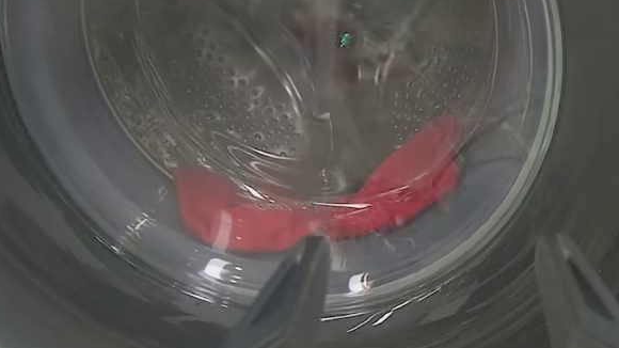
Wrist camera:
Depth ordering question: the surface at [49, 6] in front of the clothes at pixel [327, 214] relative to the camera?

Yes

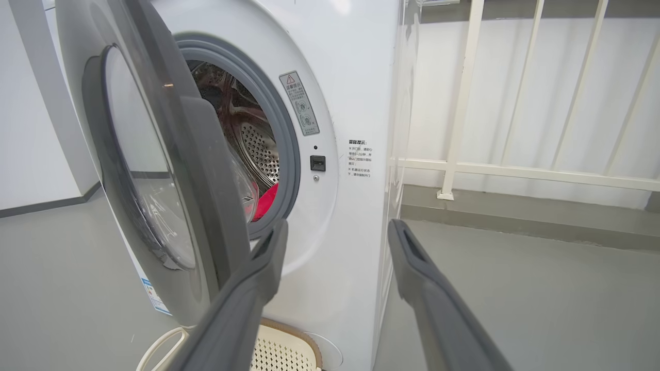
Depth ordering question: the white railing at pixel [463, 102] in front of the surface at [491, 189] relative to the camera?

Yes

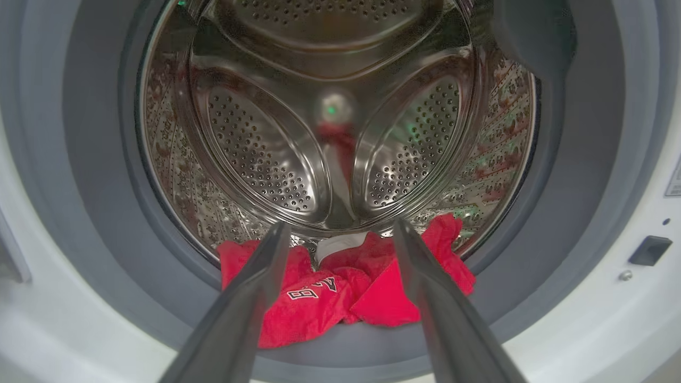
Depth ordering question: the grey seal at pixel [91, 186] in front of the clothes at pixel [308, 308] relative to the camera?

Yes

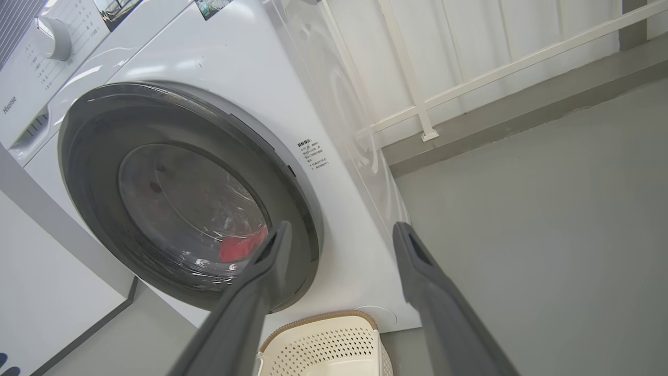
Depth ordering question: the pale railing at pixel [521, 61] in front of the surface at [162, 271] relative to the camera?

No

